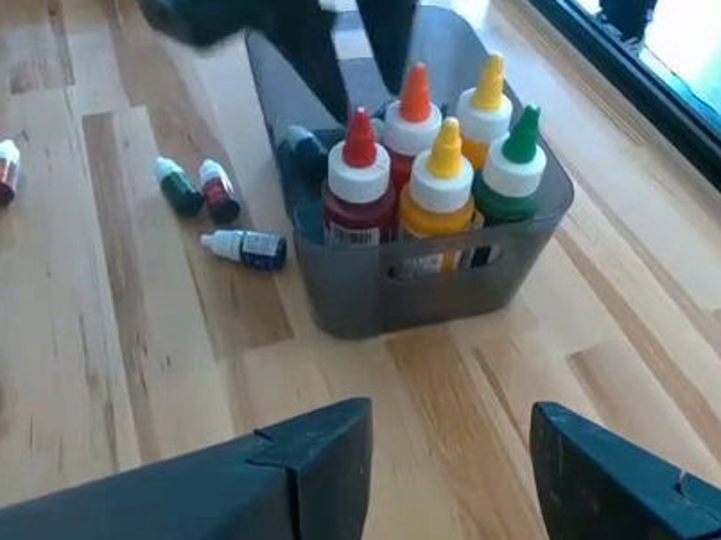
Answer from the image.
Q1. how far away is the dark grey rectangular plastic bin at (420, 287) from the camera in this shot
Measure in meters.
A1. 0.285 metres

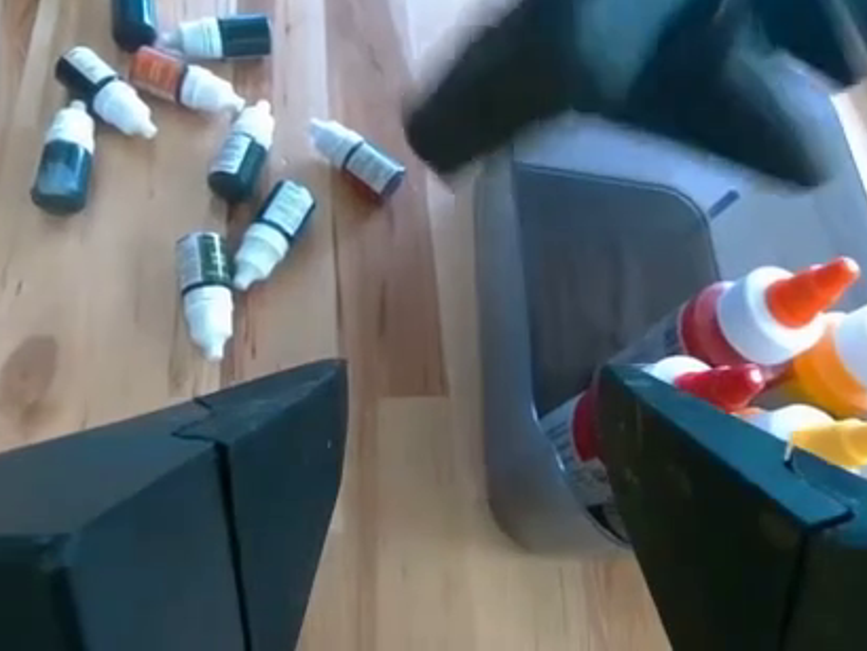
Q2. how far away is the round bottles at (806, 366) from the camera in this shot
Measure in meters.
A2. 0.199 metres

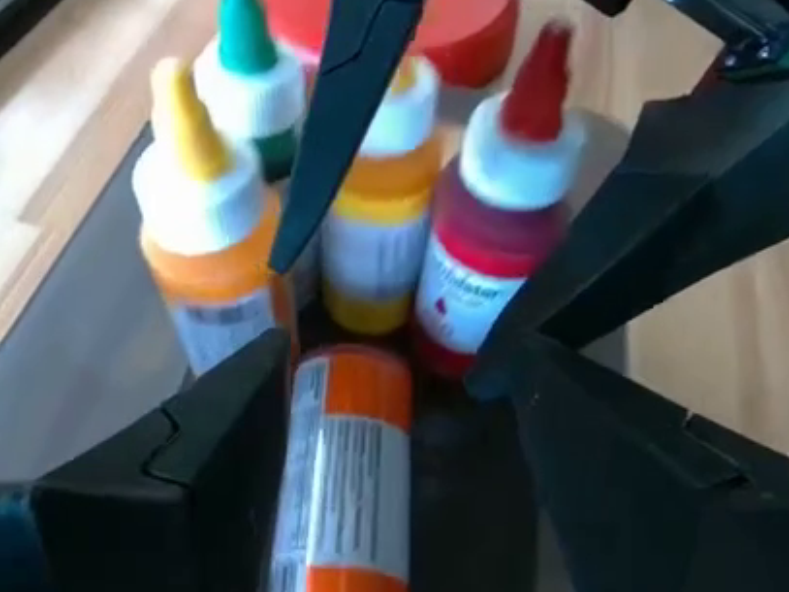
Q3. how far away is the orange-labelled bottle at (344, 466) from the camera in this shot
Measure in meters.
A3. 0.157 metres

